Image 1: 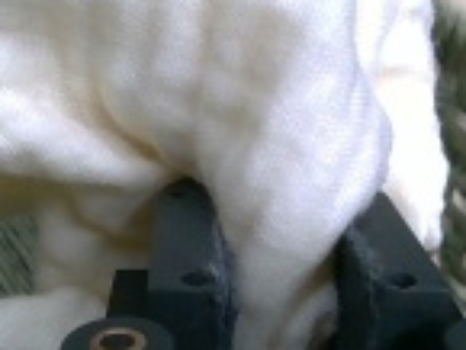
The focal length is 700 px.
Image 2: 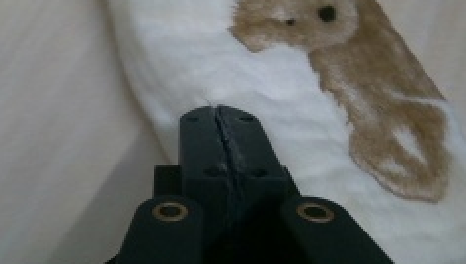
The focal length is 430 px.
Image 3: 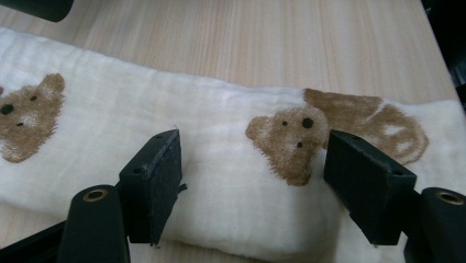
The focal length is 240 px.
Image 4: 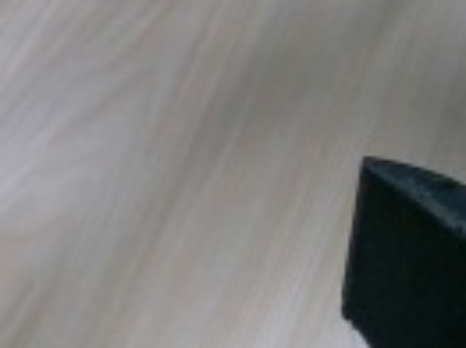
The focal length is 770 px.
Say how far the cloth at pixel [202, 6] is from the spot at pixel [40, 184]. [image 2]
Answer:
Straight line: 6.5 centimeters.
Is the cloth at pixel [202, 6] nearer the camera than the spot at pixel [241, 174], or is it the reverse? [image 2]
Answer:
Looks like the spot at pixel [241, 174].
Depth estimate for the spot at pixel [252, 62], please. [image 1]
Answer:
8.7 centimeters, roughly.
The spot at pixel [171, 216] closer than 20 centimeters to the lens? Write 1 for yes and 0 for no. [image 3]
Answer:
1
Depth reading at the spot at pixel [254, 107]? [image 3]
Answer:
Around 12.8 centimeters.
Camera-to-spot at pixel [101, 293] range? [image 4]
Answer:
That's 29.4 centimeters.
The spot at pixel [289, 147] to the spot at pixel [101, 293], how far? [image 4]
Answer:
approx 11.6 centimeters
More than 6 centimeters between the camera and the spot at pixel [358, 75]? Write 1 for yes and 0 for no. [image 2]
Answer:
1
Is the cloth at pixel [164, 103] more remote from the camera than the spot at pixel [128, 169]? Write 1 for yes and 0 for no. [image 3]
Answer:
1
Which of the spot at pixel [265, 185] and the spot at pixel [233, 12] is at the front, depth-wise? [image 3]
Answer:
The spot at pixel [265, 185] is closer to the camera.
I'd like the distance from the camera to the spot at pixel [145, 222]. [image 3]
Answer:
6.5 centimeters, roughly.
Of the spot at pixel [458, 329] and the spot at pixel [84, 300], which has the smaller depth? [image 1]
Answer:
The spot at pixel [458, 329], I think.
